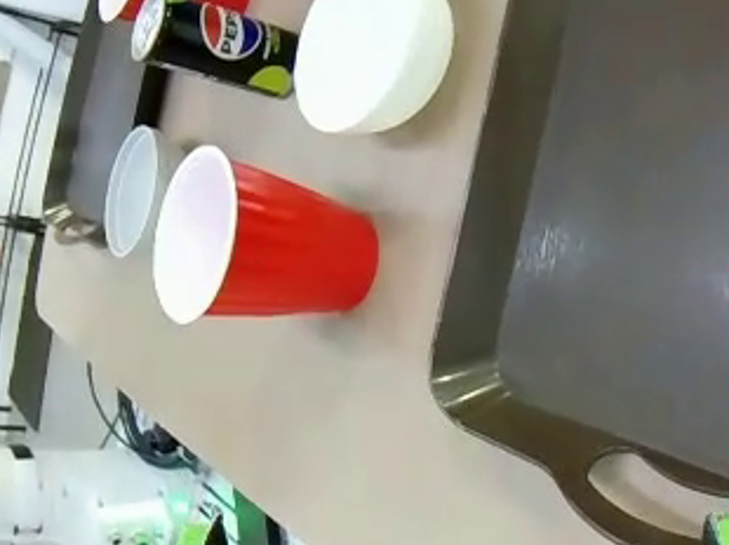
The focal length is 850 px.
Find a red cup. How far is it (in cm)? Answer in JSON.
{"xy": [250, 243], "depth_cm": 43.2}
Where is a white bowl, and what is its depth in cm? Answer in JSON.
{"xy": [377, 31], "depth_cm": 46.6}
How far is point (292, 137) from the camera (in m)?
0.595
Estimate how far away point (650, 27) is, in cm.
36.8
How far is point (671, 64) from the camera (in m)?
0.358
